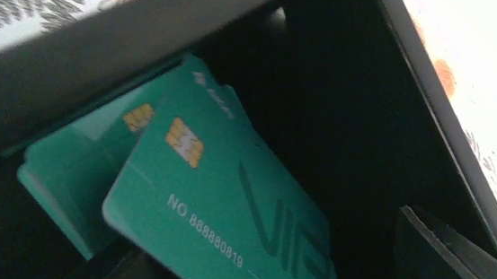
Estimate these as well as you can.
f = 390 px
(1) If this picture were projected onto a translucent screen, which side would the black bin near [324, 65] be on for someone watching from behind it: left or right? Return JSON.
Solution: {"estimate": "left"}
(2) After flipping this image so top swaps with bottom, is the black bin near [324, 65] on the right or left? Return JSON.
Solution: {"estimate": "right"}
